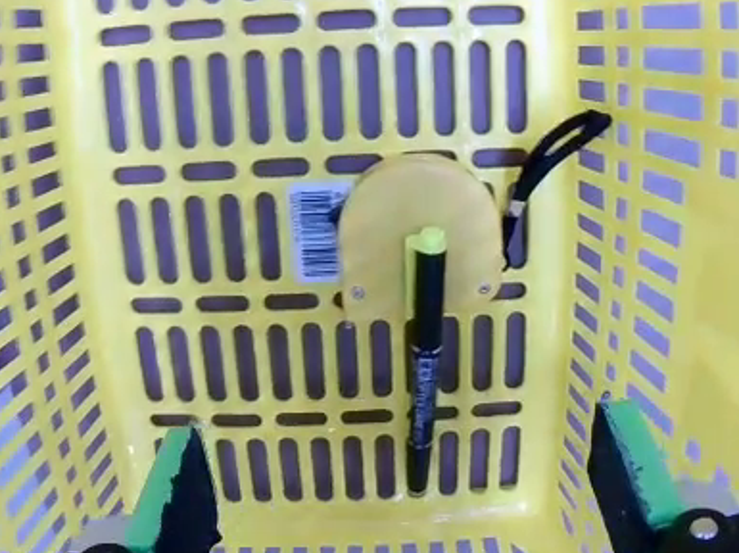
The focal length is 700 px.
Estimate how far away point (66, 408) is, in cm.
24.0
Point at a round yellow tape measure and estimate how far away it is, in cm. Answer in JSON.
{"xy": [413, 235], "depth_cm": 23.3}
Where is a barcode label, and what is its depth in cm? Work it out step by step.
Pixel: (319, 231)
Opposite edges: (318, 185), (318, 281)
Span in pixels = 281 - 185 = 96 px
Actual span ≈ 3.8 cm
Distance from the camera = focal length * actual span / span in pixels = 700 * 3.8 / 96 = 27.7 cm
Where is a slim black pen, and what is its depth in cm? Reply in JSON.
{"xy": [423, 367], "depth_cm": 24.7}
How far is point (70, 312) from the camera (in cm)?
24.9
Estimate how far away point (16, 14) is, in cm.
21.2
